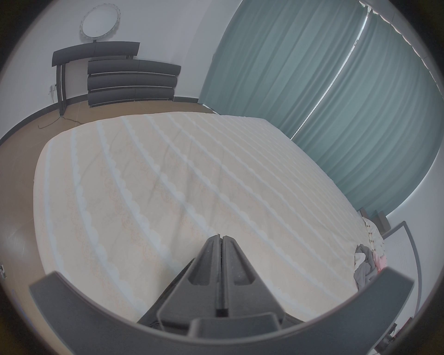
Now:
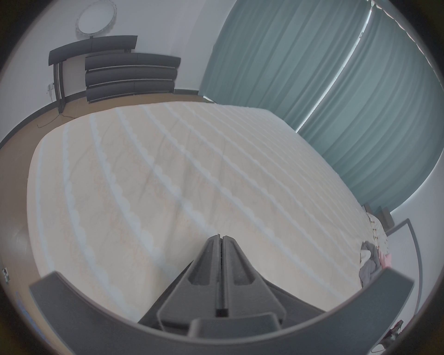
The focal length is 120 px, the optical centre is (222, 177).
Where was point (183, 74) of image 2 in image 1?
[183, 82]
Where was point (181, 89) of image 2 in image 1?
[181, 97]
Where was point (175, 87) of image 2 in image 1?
[175, 95]
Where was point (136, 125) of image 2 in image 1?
[141, 134]
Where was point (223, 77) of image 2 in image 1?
[222, 86]
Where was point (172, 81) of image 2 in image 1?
[172, 88]
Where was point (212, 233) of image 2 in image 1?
[212, 233]
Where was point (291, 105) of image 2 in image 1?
[287, 114]
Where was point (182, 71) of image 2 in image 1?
[182, 80]
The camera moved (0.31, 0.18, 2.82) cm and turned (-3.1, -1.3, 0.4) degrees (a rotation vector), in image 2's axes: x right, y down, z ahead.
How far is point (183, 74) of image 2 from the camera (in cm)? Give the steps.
Match in image 1: (183, 82)
Lens distortion: too large to triangulate
Depth ≈ 137.7 cm
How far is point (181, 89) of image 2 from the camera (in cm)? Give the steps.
Match in image 1: (181, 97)
Lens distortion: too large to triangulate
Depth ≈ 155.9 cm
